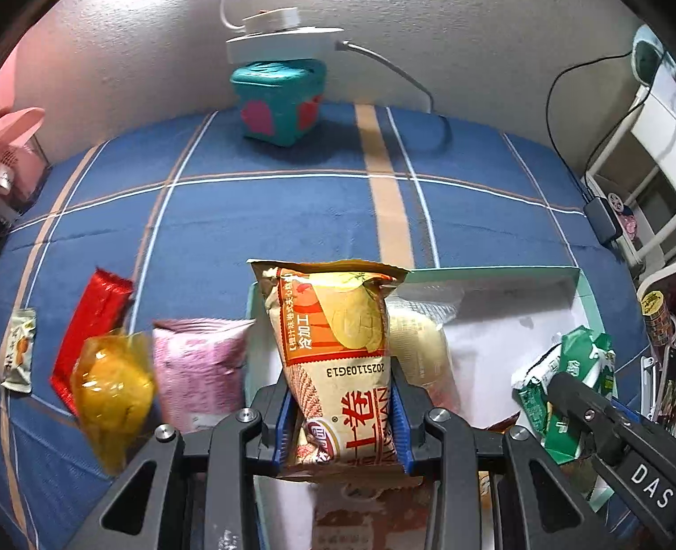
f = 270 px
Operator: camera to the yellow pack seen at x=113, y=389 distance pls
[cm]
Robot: 8.2 cm
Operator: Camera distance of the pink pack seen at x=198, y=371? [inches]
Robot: 4.3 in
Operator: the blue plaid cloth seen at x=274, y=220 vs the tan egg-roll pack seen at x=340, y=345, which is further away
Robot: The blue plaid cloth
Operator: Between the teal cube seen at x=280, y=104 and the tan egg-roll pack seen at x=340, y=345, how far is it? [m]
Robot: 0.231 m
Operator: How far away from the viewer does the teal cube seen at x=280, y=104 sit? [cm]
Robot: 21.6 cm
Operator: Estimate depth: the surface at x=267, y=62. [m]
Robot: 0.203 m
